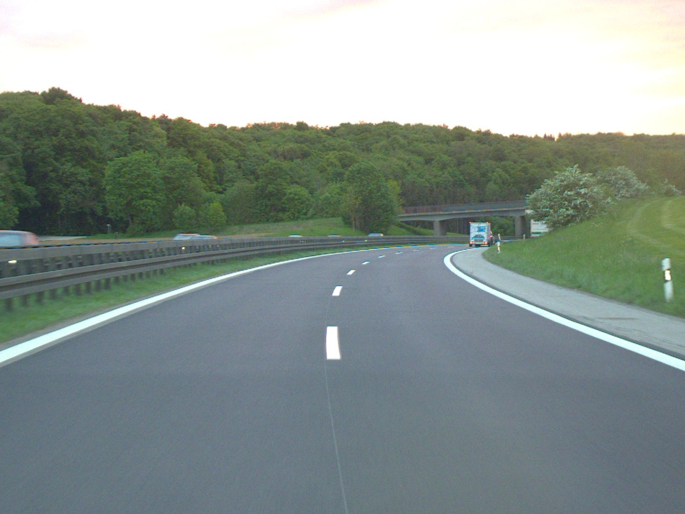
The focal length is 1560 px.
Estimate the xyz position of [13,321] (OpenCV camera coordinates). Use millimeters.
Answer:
(-4755, 926, 22589)

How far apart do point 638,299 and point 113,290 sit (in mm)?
11323

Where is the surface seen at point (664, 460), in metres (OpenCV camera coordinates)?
(2.17, 1.36, 10.56)

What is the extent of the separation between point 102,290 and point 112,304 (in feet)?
14.0

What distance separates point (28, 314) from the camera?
24.2m

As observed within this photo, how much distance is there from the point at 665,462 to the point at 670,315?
18027mm

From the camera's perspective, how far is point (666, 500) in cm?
901

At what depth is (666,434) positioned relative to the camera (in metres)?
11.8

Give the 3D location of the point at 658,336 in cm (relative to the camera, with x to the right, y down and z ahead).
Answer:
(460, 115, 2279)

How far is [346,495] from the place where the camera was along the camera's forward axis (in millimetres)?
9071

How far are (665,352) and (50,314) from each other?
993cm

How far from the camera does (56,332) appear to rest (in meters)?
22.4

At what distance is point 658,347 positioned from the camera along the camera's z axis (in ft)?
67.3

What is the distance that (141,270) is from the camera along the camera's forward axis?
36299 mm

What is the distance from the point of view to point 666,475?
9.90 m

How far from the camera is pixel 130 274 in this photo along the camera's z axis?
112 ft
